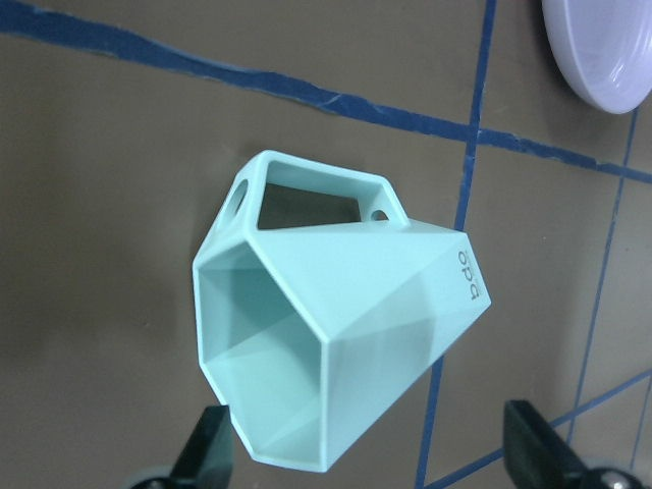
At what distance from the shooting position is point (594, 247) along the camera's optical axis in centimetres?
42.9

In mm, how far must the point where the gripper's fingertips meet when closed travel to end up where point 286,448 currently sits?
29

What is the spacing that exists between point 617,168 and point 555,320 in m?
0.15

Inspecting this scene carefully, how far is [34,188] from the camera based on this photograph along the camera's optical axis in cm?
14.6

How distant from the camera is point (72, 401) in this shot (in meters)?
0.16

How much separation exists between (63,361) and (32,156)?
0.07 m

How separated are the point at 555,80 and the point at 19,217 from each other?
0.33 meters

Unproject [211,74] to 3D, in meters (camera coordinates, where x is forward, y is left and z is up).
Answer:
(0.175, 0.044, 0.064)

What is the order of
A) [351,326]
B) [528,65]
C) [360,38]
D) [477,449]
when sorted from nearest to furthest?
1. [351,326]
2. [360,38]
3. [528,65]
4. [477,449]

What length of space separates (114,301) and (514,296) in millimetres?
283

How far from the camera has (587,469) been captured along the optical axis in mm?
111

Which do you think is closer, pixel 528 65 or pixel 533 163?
pixel 528 65

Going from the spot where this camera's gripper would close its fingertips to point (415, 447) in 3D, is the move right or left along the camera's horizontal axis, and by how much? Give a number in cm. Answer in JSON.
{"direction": "right", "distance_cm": 4.3}

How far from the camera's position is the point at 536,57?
311 mm

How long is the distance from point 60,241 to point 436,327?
0.13 metres

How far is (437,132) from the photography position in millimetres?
262

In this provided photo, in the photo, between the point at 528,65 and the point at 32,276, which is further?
the point at 528,65

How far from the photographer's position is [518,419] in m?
0.13

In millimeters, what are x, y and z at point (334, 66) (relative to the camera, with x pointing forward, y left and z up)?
(210, -3, 80)

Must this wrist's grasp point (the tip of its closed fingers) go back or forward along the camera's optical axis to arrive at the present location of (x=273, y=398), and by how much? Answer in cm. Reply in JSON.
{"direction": "forward", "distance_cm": 2.8}

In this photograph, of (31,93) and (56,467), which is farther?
(56,467)

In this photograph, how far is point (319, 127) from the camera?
0.21m

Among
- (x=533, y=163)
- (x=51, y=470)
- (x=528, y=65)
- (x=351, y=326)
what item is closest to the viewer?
(x=351, y=326)

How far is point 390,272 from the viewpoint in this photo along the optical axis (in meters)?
0.17

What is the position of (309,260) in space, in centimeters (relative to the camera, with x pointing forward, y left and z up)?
(15.0, 0.6, -0.4)

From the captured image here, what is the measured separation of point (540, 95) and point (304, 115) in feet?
0.66

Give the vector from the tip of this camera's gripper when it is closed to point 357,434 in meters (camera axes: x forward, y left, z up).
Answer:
(-0.009, 0.003, -0.003)
